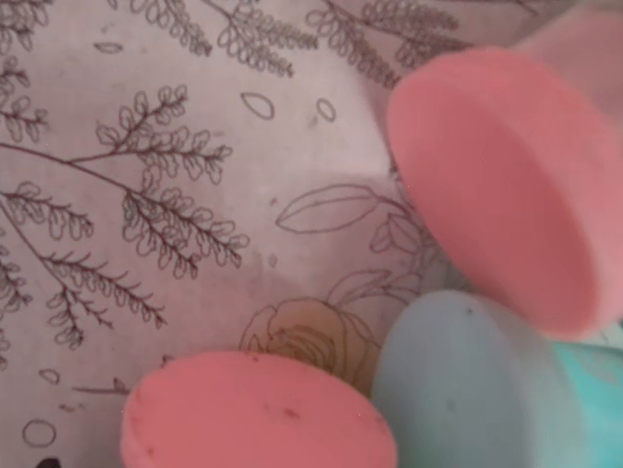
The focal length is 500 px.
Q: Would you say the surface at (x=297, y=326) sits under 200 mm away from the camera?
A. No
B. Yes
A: B. Yes
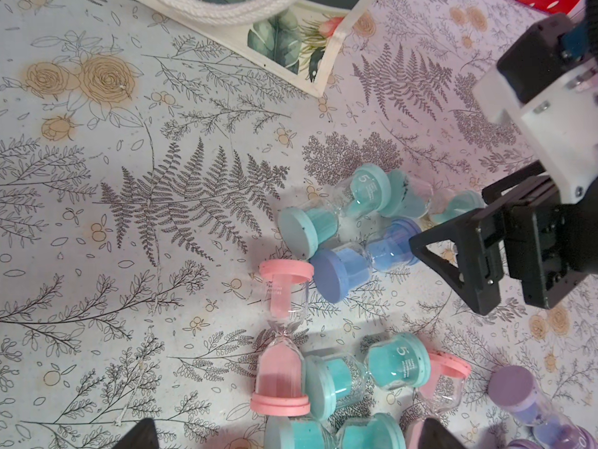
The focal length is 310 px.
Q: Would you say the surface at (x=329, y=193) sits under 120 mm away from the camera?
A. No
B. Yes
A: A. No
